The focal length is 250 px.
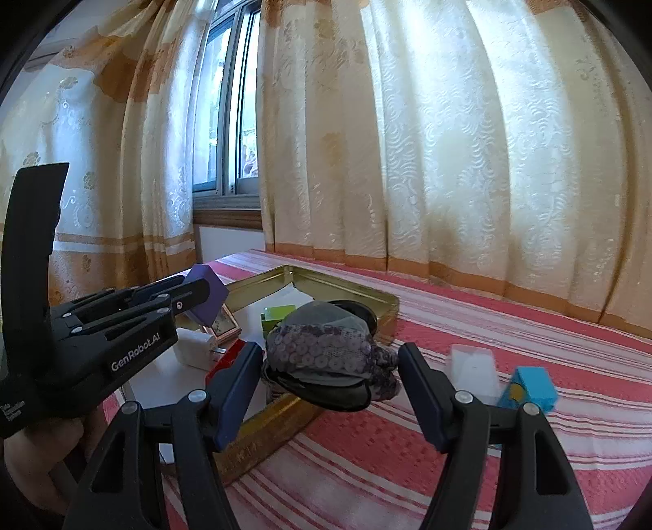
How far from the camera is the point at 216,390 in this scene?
0.076 m

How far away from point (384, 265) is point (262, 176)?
37.6cm

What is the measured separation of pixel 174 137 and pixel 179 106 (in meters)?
0.131

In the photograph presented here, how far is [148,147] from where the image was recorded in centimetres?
74.1

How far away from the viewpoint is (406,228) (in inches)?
17.76

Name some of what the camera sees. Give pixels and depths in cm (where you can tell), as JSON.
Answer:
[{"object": "green block", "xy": [279, 316]}, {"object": "blue block", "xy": [530, 387], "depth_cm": 12.5}, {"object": "white plug", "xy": [196, 351], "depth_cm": 21.7}, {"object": "dark sequined hair accessory", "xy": [326, 338], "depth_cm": 9.5}, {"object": "translucent white box", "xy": [475, 363], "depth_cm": 21.2}]

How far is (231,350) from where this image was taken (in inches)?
8.37

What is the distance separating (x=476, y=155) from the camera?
1.081 feet

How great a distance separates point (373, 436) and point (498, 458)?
0.112 metres

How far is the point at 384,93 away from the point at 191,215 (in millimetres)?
812

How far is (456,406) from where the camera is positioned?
6.7 centimetres

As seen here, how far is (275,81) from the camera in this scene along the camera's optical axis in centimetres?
45.9

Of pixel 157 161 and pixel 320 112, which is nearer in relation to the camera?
pixel 320 112

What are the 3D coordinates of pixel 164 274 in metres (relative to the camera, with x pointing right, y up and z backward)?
(-0.660, 0.027, -0.850)

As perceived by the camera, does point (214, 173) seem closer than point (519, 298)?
No

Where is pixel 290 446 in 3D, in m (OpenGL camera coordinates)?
(-0.030, -0.127, -0.161)

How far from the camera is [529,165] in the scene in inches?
11.72

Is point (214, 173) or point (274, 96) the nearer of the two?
point (274, 96)
